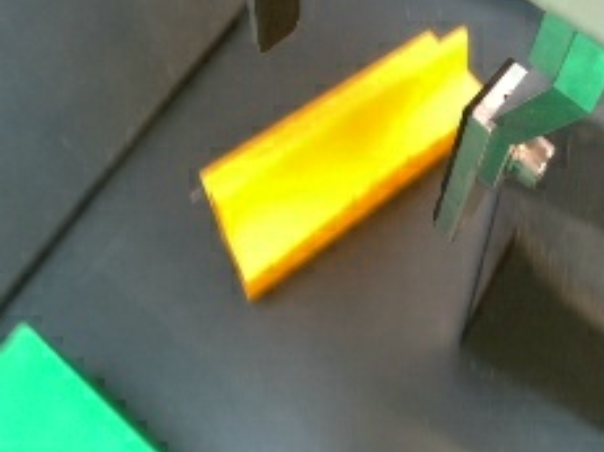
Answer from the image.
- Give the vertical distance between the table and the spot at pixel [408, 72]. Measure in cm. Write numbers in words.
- five centimetres
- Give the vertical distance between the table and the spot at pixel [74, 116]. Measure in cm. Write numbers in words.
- three centimetres
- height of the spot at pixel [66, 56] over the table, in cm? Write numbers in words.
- four centimetres
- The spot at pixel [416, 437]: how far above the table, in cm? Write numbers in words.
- zero centimetres
